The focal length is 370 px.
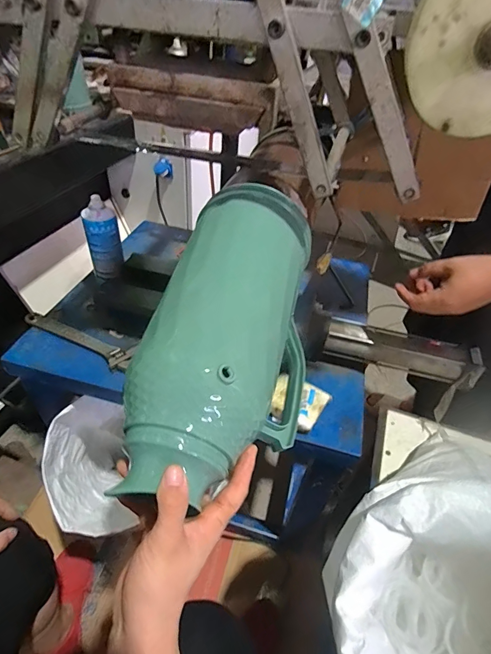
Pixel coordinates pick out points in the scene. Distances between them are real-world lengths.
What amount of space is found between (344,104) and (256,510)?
3.560 feet

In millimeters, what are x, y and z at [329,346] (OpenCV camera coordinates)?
(155, 41, 681)

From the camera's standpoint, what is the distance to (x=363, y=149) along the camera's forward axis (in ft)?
1.92

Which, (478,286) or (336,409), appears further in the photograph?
(336,409)

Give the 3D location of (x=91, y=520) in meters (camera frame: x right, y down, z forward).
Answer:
(-0.307, 0.390, 0.694)

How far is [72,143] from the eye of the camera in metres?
1.06

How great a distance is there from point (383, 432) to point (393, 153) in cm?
49.5

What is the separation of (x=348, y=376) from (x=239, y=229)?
0.40 m

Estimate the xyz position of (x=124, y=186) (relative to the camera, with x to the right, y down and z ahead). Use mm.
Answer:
(-454, -516, 1432)

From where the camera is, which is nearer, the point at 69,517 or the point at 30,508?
the point at 69,517

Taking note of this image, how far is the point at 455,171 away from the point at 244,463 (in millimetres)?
523

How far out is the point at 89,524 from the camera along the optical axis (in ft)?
2.23

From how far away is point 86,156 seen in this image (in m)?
1.08

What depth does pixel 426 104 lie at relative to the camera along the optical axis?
38.5 cm

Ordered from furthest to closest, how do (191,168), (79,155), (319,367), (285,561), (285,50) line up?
(191,168), (79,155), (285,561), (319,367), (285,50)

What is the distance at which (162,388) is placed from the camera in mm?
305

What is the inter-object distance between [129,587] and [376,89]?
1.483 feet

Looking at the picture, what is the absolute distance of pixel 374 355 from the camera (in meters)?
0.67

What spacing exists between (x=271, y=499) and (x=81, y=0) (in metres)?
1.18

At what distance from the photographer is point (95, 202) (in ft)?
2.34

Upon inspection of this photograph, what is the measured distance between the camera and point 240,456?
342 mm

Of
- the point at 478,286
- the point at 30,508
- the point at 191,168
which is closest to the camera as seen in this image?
the point at 478,286

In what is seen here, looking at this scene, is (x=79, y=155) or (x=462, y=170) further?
(x=79, y=155)
